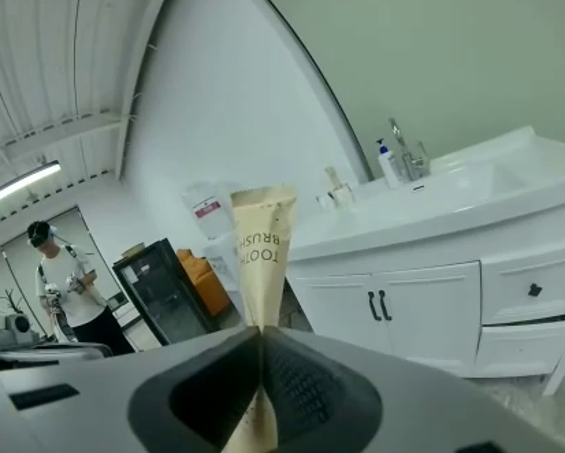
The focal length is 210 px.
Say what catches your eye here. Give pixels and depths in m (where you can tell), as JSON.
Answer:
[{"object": "person", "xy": [56, 278]}, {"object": "packet", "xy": [260, 251], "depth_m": 0.120}]

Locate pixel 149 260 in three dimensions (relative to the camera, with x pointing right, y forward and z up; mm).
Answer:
(-756, 1043, -199)

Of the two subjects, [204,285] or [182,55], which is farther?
[204,285]

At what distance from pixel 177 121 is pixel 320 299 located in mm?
1793

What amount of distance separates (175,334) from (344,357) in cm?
140.6

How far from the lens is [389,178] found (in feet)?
2.516

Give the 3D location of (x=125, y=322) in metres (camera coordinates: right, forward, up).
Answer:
(-2.484, 2.614, -1.552)

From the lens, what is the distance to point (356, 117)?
94.9cm

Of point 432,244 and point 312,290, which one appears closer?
point 432,244

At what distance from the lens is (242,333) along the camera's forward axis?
10.2cm

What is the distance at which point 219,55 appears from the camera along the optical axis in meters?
1.032

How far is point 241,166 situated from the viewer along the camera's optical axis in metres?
1.347

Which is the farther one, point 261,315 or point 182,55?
point 182,55

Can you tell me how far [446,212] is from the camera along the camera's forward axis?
380 millimetres

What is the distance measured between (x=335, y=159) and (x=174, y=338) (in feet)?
4.646

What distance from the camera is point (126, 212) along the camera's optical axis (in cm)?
324.9

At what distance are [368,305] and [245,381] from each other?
0.637 m

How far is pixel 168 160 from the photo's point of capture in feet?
6.339
